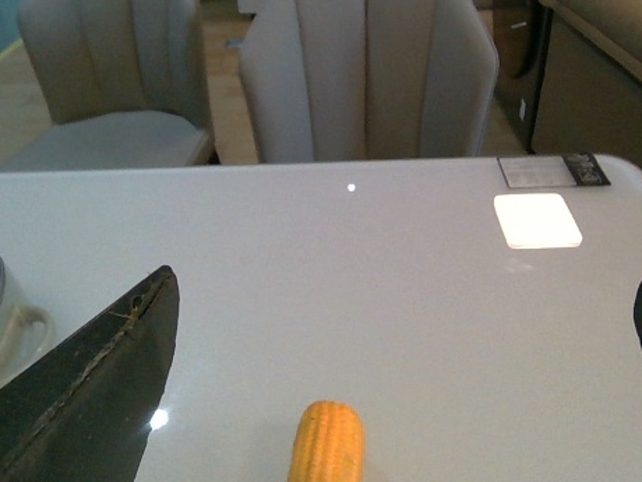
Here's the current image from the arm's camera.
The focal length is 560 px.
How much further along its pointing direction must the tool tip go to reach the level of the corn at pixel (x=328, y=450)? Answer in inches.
About 5.8 in.
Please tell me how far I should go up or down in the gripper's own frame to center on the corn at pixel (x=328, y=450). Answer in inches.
10.9 in down.
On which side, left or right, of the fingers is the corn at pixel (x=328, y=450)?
Left.
